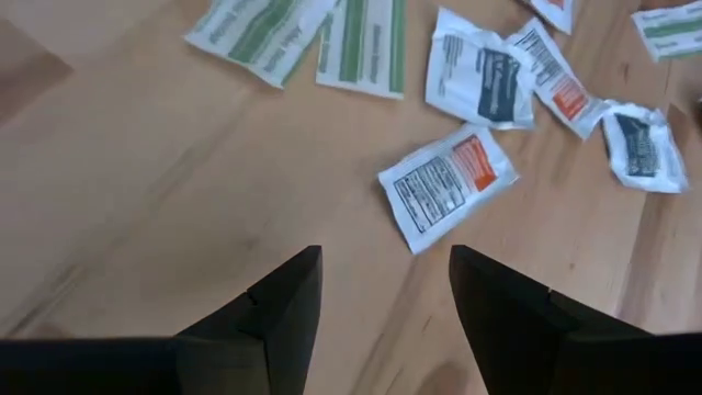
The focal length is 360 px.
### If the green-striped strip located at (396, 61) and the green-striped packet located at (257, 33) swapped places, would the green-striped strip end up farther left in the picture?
yes

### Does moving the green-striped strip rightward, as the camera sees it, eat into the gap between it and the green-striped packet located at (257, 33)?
no

